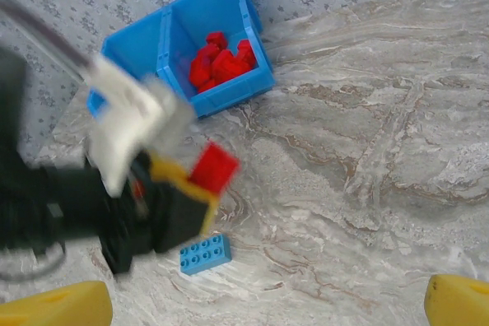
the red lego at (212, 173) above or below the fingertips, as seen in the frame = Above.
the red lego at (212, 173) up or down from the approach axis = Down.
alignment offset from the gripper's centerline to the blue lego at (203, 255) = Left by 76mm / down by 194mm.
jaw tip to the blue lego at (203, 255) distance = 325mm.
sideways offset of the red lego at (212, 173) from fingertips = Left by 48mm.
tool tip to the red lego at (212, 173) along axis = 201mm.
